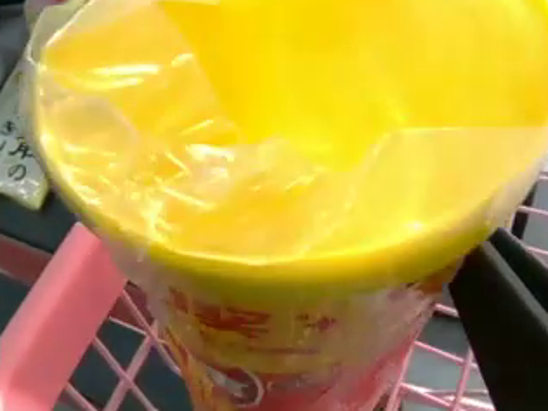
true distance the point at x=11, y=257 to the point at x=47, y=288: 352 mm
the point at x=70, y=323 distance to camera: 177 mm
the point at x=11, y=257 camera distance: 486 mm
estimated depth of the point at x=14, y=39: 646 mm
